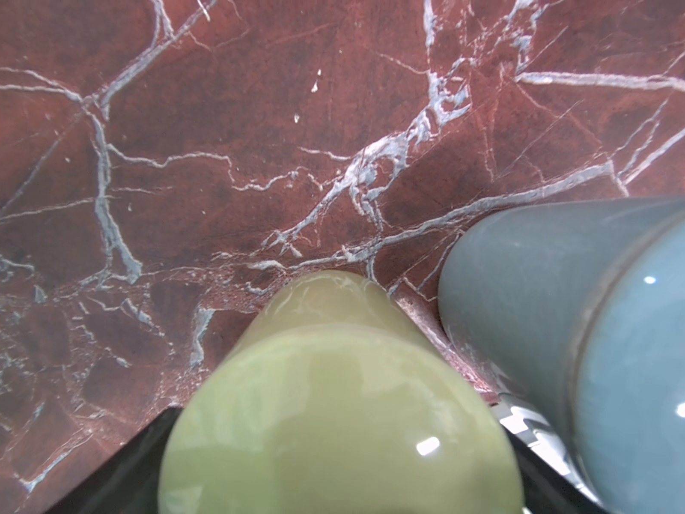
(1) Pixel (569, 306) — depth? Give it in cm. Answer in JSON.
Solution: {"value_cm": 7.1}
(2) Camera-to-pixel (558, 266) range? Give it in cm. Answer in JSON.
Solution: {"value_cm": 8.1}
(3) Estimate the distance between the camera and pixel (355, 163). Give it in cm. Answer in JSON.
Solution: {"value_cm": 13.9}
(4) Pixel (417, 28) and pixel (87, 483): which is further from the camera? Answer in JSON.
Solution: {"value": "pixel (417, 28)"}
(5) How far off is pixel (212, 223) from whoever took this picture? Give it in cm. Answer in JSON.
Solution: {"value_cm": 13.8}
(6) Checking: how far is pixel (208, 141) from my camera right now? Give it in cm. Answer in JSON.
Solution: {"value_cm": 13.3}
